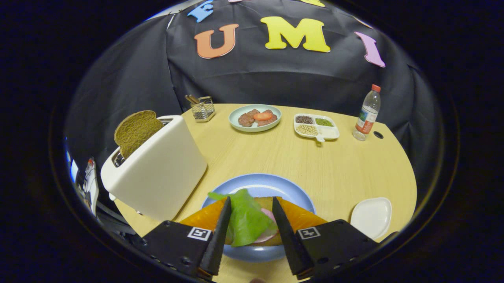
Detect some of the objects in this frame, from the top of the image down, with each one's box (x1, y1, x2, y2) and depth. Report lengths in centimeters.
metal wire basket: [191, 96, 215, 122]; 48.7 cm
brown meat patty: [238, 109, 259, 127]; 47.0 cm
tomato slice: [253, 112, 272, 121]; 46.4 cm
white divided tray: [293, 114, 340, 142]; 37.2 cm
blue plate: [202, 173, 316, 262]; 25.2 cm

